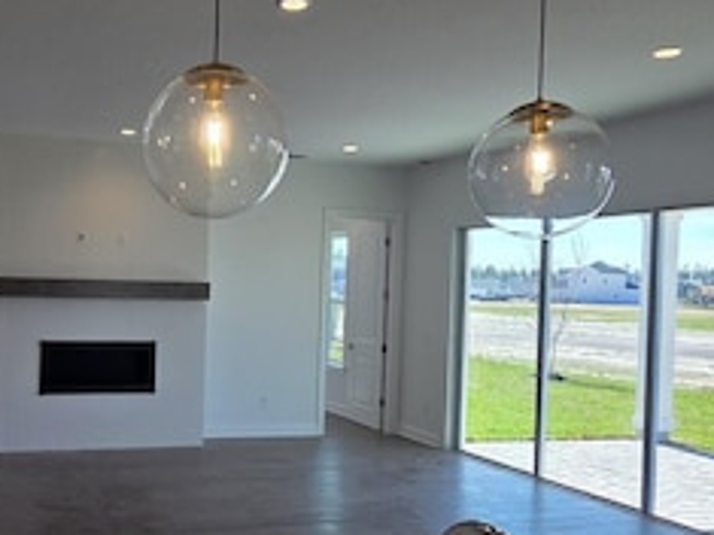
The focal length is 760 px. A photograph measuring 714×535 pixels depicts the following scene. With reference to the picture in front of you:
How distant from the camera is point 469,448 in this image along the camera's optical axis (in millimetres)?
7801

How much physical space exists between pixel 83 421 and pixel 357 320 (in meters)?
3.60

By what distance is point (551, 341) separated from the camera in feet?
23.1

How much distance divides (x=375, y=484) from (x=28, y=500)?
274 cm

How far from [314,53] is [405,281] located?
445cm

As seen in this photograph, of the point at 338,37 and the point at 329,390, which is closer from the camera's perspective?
the point at 338,37

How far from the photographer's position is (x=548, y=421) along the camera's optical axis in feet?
23.2

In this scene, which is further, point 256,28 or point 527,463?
point 527,463

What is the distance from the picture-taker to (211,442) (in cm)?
732

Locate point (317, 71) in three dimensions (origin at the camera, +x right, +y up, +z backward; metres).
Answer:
(-0.28, 1.17, -4.65)

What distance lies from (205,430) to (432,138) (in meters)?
3.51

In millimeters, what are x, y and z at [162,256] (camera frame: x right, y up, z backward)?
(-1855, 104, -6973)

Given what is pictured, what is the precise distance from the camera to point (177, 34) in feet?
12.6

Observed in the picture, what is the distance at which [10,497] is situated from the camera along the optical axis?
493cm

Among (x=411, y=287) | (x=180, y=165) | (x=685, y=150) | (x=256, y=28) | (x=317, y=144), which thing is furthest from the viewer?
(x=411, y=287)

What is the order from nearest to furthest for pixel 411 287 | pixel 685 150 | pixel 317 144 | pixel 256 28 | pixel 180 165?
pixel 180 165 → pixel 256 28 → pixel 685 150 → pixel 317 144 → pixel 411 287

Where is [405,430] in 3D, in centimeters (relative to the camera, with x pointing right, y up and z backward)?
(42, -172, -837)

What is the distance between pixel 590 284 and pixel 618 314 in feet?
1.20

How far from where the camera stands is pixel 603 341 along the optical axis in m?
6.61

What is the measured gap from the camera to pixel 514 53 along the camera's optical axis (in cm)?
446

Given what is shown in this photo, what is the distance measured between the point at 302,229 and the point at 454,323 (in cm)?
177

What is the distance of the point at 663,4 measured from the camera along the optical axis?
3.83m

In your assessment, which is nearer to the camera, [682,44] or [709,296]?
[682,44]
